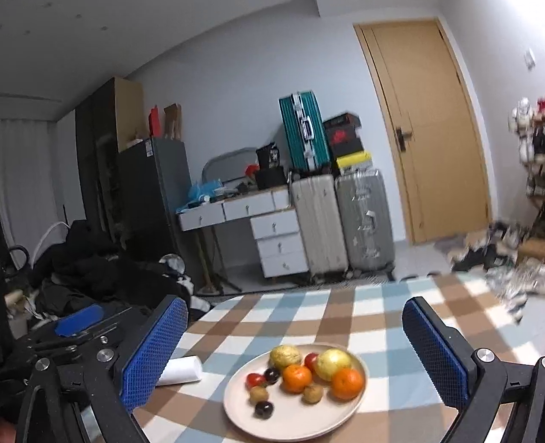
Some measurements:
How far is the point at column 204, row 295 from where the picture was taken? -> 235cm
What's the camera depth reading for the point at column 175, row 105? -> 285cm
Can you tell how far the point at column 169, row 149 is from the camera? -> 259cm
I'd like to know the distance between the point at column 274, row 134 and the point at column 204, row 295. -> 180cm
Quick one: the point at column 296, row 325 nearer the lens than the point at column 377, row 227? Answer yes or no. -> yes
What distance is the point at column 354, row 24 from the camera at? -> 235cm
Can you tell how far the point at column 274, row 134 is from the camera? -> 272cm
